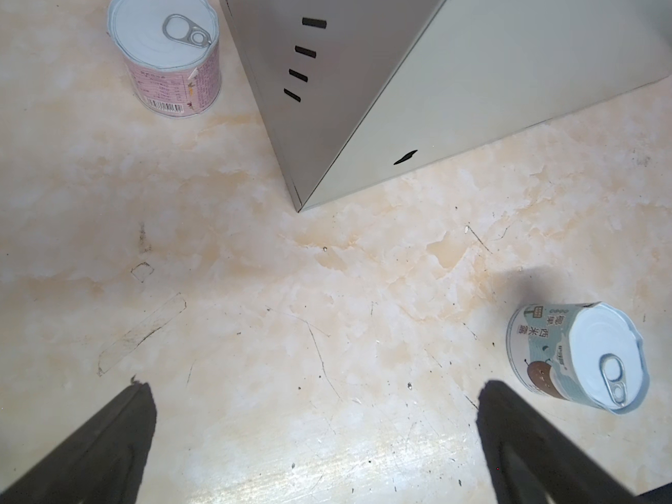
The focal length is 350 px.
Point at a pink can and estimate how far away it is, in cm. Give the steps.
Pixel: (166, 46)
Edges: (127, 65), (218, 24)
Span in the image = sqrt((218 - 127)^2 + (65 - 24)^2) = 100 px
True span: about 7.0 cm
Distance from the camera = focal length * true span / span in the image = 350 * 7.0 / 100 = 24.5 cm
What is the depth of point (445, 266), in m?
0.318
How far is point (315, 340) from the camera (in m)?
0.275
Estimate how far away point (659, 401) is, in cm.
33.5
